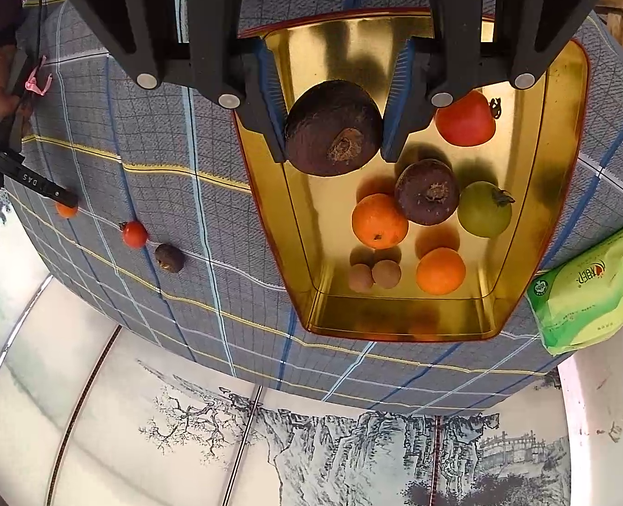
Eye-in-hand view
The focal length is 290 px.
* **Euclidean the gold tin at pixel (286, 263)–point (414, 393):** 0.408m
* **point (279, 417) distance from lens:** 0.664m
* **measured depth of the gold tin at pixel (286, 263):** 0.208m
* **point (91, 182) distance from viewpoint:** 0.267m
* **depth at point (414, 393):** 0.456m
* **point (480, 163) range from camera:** 0.155m
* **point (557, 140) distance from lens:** 0.102m
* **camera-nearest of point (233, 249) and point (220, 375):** point (233, 249)
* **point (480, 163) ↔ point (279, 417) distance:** 0.737m
